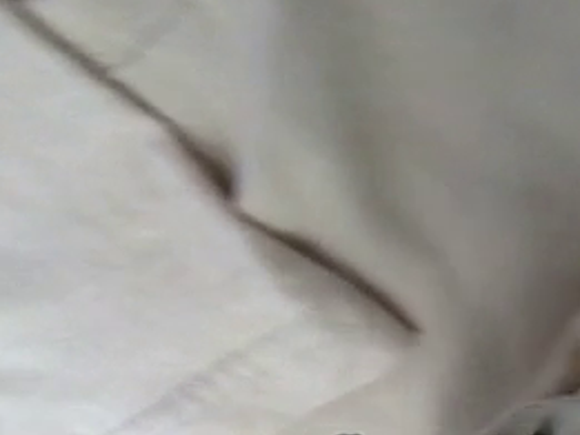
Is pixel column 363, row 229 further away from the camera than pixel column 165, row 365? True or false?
False.
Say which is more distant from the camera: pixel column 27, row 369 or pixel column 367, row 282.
Pixel column 27, row 369.
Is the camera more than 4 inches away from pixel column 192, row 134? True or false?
True.
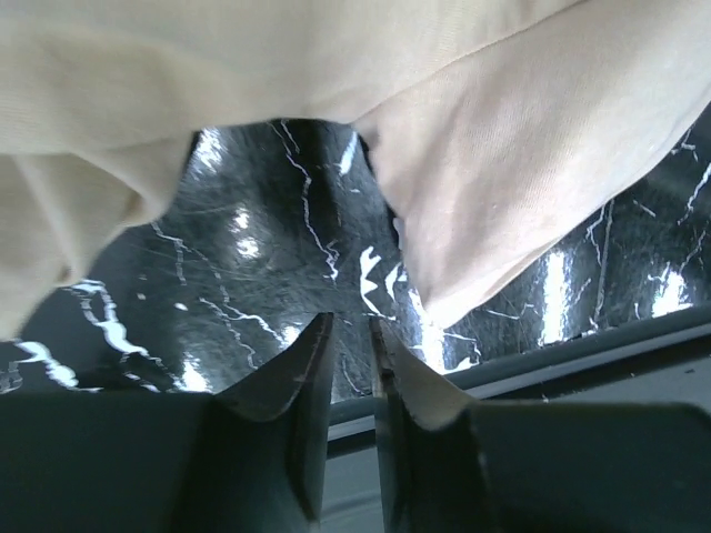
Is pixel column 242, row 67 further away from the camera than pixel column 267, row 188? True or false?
False.
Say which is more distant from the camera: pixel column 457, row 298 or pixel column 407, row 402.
Pixel column 457, row 298.
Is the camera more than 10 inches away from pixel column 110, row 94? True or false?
False.
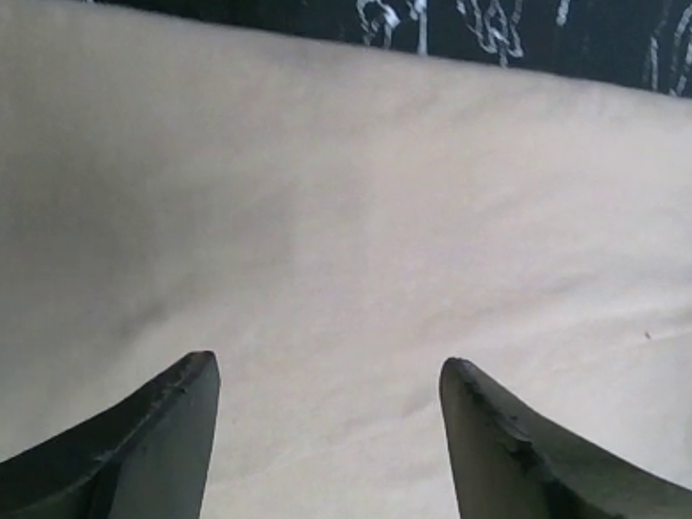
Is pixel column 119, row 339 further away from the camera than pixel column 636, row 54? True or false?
False.
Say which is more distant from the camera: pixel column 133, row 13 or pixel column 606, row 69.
Pixel column 606, row 69.
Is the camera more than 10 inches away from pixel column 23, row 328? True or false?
False.
